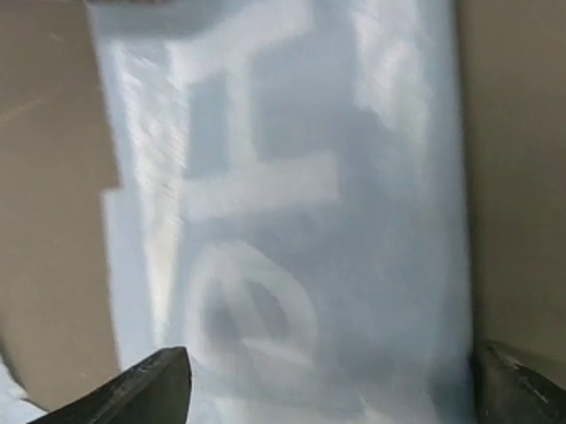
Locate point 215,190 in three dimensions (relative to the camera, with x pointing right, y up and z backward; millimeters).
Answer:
(-19, 6, -181)

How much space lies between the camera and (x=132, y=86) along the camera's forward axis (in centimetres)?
19.2

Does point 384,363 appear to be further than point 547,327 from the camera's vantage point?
Yes

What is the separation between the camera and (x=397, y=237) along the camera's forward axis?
14.7cm

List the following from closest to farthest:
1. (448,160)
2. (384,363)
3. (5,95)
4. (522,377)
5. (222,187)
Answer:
(522,377) < (448,160) < (384,363) < (222,187) < (5,95)

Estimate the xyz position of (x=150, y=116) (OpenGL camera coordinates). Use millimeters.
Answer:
(-38, 27, -190)

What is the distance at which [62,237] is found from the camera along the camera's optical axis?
24.2 centimetres

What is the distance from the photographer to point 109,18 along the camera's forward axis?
19.1 cm

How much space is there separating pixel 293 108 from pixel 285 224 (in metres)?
0.030

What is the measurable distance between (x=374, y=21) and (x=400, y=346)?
75 millimetres

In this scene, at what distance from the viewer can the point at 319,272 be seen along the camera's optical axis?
0.538ft

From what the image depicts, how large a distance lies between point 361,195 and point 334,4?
43mm

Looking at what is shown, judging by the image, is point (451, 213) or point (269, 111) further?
point (269, 111)

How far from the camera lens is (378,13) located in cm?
13.7

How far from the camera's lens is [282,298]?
17.4 centimetres

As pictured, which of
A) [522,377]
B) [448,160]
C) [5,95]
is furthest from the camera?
[5,95]

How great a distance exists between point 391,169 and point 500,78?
0.031 m

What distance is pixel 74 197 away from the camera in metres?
0.230

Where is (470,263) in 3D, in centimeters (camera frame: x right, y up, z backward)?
(4.2, -1.2, -14.0)

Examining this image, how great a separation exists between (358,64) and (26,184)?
0.155 meters

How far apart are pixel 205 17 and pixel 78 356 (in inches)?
6.12

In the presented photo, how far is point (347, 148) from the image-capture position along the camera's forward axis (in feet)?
0.493

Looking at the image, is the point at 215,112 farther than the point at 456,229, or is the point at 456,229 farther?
the point at 215,112
